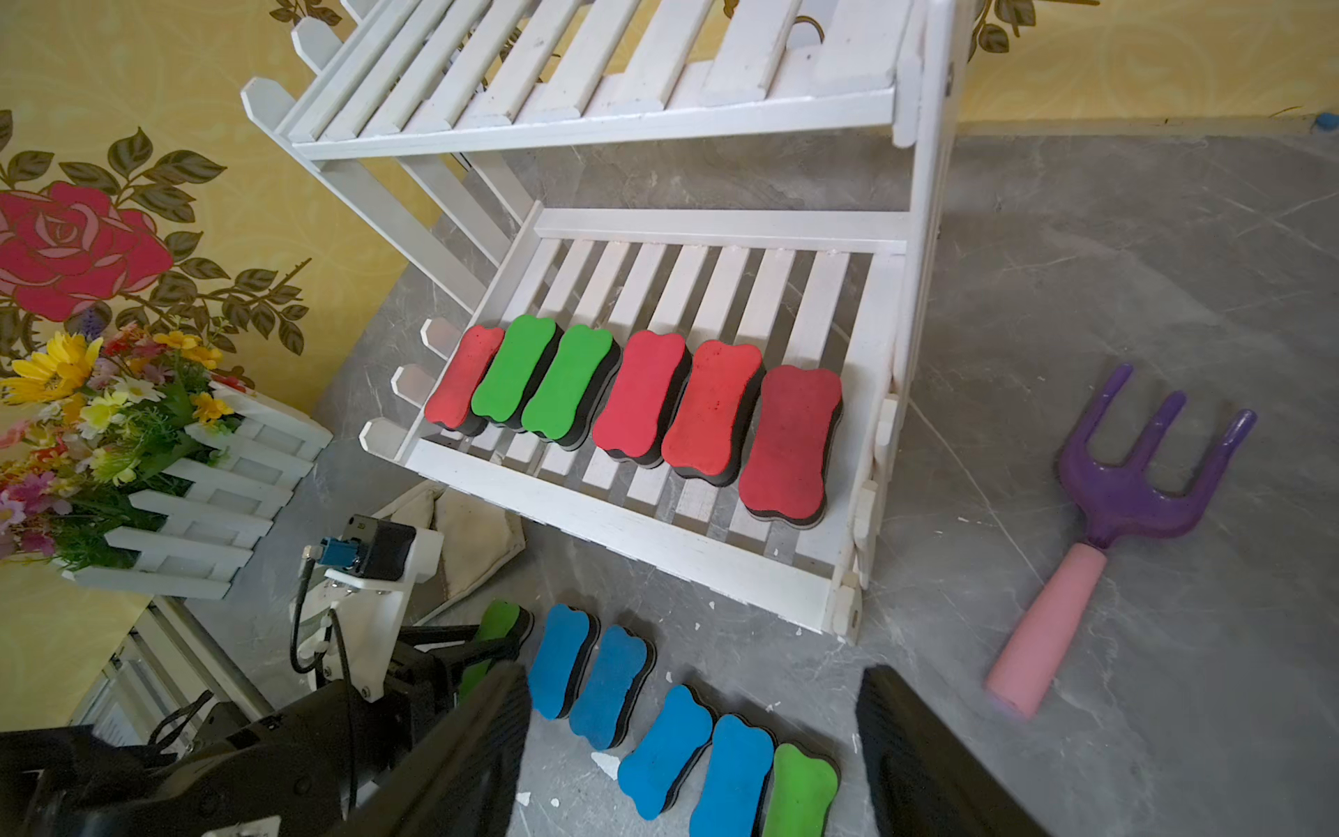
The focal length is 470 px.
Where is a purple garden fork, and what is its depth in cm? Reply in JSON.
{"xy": [1123, 503], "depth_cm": 28.8}
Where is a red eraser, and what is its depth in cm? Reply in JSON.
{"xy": [783, 492], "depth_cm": 21.3}
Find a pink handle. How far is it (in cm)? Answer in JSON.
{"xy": [1020, 678], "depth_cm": 26.2}
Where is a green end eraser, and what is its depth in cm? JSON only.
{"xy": [523, 358], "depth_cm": 30.0}
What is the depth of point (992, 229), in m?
0.400
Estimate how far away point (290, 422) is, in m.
0.538
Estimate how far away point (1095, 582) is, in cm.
27.4
